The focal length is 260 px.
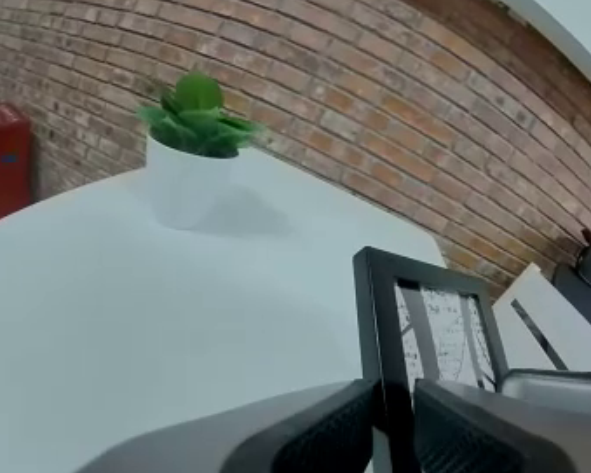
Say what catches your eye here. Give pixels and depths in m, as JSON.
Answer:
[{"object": "brick wall", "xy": [353, 28], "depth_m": 0.589}]

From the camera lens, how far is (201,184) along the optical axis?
0.998 feet

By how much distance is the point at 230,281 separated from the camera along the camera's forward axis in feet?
0.97

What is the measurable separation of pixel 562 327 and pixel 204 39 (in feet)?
3.97

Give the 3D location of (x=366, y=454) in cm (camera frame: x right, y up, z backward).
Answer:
(2.4, -9.5, -9.1)

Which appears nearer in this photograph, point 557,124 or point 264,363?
point 264,363

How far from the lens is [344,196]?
2.295 feet

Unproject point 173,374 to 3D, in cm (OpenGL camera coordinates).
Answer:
(-9.6, -9.8, -18.8)

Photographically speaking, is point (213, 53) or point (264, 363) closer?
point (264, 363)

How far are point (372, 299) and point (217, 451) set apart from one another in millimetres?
87

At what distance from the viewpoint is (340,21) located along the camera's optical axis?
59.0 cm

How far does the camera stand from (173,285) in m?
0.26

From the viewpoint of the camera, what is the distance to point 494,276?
729 millimetres

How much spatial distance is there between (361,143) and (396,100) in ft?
0.50

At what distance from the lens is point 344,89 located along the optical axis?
654 mm

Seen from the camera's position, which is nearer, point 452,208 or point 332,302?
point 332,302

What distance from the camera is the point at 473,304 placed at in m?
0.13

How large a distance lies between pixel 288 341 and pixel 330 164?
1.918ft
